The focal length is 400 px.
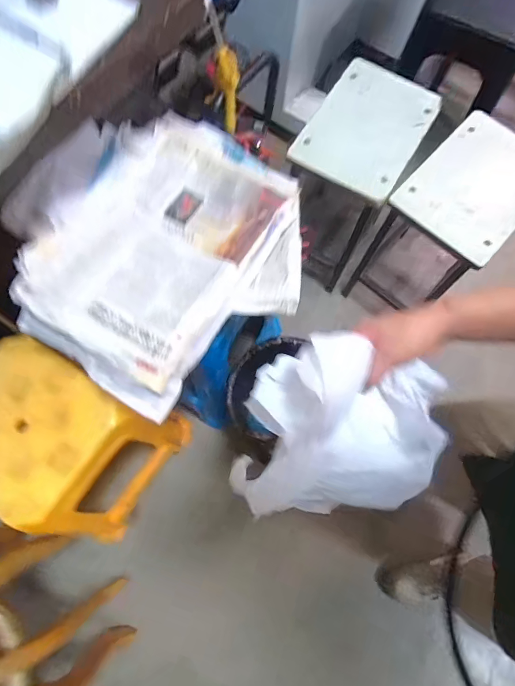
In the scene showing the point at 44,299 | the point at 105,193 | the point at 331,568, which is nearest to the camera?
the point at 44,299

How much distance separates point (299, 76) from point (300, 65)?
0.166 ft

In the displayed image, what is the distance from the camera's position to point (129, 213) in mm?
658

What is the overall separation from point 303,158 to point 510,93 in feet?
3.646

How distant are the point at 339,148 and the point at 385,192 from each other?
5.53 inches

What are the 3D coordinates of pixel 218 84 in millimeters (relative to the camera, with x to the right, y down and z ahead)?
(-79, -507, 821)

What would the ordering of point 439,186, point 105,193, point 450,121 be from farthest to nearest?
point 450,121 > point 439,186 > point 105,193

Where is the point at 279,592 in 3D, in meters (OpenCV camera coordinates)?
(0.057, 0.660, 1.001)

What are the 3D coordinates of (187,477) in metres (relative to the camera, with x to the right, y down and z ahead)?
(-0.211, 0.402, 1.139)

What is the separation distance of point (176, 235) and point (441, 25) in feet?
3.008

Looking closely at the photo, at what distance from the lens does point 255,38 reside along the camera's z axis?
1.431m

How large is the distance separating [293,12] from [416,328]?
138.3 centimetres

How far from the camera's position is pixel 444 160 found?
34.94 inches

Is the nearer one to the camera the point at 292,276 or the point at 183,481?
the point at 292,276

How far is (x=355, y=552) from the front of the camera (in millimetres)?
1064

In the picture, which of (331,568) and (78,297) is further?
(331,568)

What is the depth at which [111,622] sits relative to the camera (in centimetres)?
91.4

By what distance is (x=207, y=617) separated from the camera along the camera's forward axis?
92.9 centimetres

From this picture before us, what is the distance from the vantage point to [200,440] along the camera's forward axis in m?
1.194

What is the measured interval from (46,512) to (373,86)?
111.6 cm

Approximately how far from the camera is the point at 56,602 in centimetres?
98.0

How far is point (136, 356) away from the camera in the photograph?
575 millimetres

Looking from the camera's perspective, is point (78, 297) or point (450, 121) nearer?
point (78, 297)
